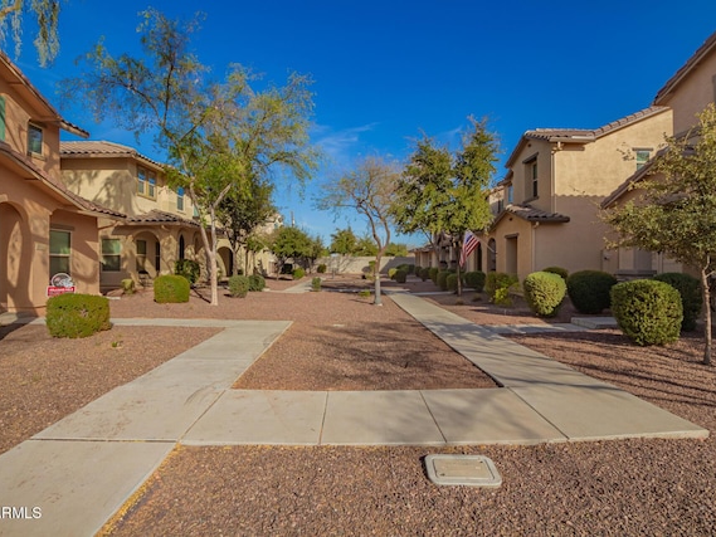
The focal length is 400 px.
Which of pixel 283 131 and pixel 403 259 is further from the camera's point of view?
pixel 403 259

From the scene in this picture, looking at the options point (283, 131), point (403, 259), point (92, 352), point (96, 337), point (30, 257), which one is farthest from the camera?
point (403, 259)

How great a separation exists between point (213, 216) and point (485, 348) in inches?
434

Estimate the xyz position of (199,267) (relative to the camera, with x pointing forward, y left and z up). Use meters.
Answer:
(23.82, 9.38, 0.08)

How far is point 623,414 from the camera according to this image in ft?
14.5

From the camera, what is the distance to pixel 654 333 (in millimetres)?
7333

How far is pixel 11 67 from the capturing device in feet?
36.4

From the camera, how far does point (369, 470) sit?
3.34 m

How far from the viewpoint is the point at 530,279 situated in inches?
459

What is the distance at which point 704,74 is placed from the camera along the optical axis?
11.0 m

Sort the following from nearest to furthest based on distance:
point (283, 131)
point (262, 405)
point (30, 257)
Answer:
1. point (262, 405)
2. point (30, 257)
3. point (283, 131)

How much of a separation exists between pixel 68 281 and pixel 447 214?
42.1 ft

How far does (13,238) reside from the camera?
11.4 m

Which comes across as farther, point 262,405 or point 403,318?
point 403,318

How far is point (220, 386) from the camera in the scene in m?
5.42

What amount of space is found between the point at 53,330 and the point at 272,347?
4.59 meters

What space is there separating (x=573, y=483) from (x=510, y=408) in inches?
57.5

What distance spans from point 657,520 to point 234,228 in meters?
21.6

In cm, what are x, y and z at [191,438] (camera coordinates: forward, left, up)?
(387, 160, -163)

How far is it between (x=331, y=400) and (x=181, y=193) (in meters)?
22.1

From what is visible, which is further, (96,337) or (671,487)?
(96,337)

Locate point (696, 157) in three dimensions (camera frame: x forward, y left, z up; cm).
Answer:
(604, -503, 165)

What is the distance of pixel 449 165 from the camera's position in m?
16.7
